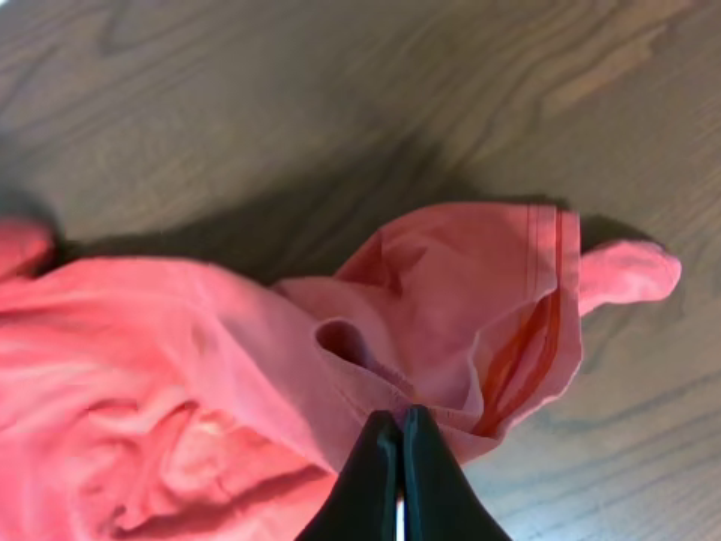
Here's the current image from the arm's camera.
Operator: What's the z-distance of point (134, 398) from the camera?
[a] 37.3cm
[b] 18.5cm
[c] 151.6cm
[d] 75.2cm
Robot: a
Operator: If you measured straight from point (368, 29) to point (334, 226) with a ruler, what would you get?
[a] 4.3cm
[b] 8.4cm
[c] 16.6cm
Robot: c
Operator: What distance is point (313, 107) from the camera at?
[a] 86.1cm
[b] 40.0cm
[c] 18.6cm
Robot: b
Operator: Could you check if point (329, 154) is closer to the camera than 56cm?
[a] No
[b] Yes
Robot: b
